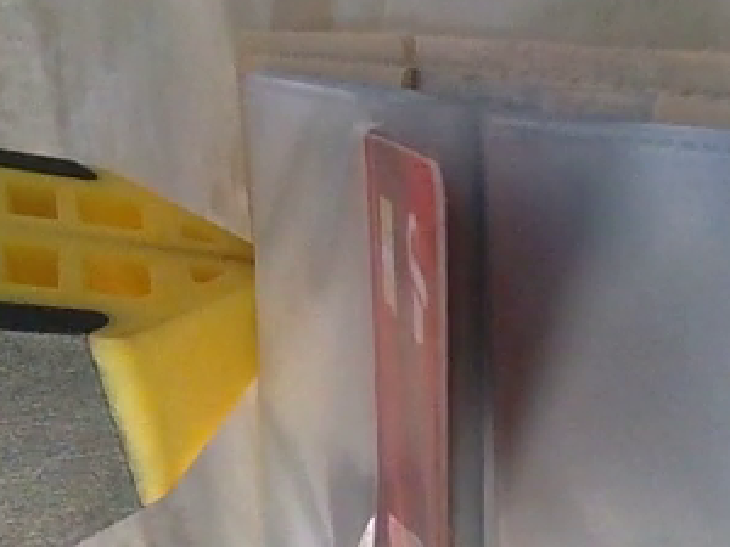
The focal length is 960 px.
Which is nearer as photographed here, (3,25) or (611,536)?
(611,536)

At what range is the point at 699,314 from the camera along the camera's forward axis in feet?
0.275

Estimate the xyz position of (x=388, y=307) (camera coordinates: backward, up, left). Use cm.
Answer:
(-12.2, -0.4, -0.3)

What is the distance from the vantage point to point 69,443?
14.1 centimetres

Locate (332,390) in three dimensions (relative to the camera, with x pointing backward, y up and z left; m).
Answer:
(-0.142, -0.018, 0.005)

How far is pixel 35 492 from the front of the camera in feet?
0.473

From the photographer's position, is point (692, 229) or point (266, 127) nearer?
point (692, 229)

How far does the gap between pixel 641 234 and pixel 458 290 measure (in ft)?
0.102

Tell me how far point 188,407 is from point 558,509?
66mm

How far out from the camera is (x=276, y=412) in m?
0.162

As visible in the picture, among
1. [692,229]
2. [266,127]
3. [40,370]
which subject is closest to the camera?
[692,229]

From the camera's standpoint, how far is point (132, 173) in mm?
256

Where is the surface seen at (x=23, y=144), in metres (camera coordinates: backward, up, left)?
(-0.408, 0.051, 0.139)

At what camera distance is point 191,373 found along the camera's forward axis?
14.8 centimetres

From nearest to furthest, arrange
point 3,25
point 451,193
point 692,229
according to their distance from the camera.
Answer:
1. point 692,229
2. point 451,193
3. point 3,25

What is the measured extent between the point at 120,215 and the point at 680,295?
0.107 meters

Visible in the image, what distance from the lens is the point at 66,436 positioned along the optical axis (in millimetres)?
140

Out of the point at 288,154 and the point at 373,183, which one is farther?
the point at 288,154

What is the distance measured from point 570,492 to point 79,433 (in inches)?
2.91

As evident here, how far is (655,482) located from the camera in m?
0.092

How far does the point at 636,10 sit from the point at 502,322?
0.039 m

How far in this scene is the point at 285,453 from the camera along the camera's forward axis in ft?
0.532
